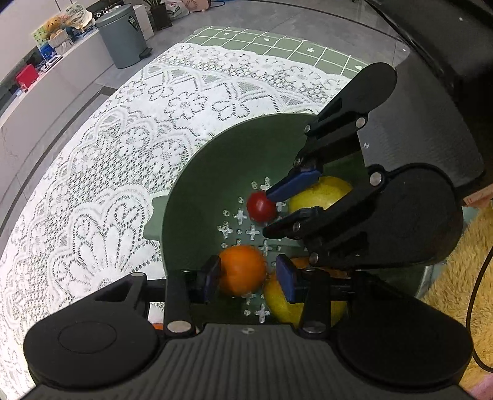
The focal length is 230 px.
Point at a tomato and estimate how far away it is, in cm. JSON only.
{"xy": [261, 209], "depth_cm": 21.4}
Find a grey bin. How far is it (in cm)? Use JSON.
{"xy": [127, 52], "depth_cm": 104.2}
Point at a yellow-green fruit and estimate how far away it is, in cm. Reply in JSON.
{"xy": [324, 193], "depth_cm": 17.3}
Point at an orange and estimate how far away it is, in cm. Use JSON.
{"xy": [243, 268], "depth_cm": 14.7}
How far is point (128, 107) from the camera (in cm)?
32.7
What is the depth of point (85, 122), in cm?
32.9
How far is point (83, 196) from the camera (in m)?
0.264
